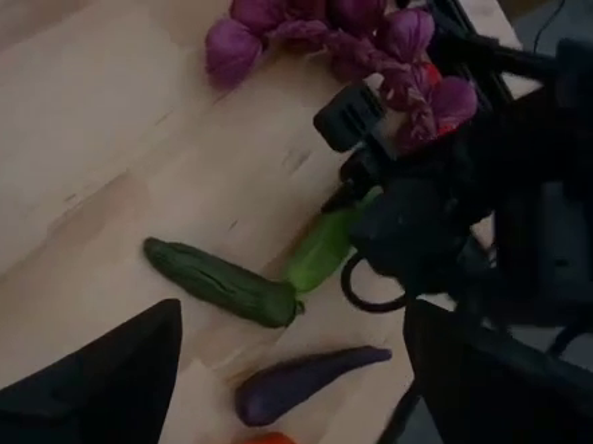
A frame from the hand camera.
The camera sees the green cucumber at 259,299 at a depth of 0.338 m.
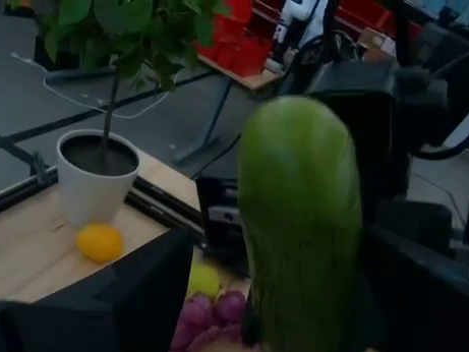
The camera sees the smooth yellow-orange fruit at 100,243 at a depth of 0.520 m.
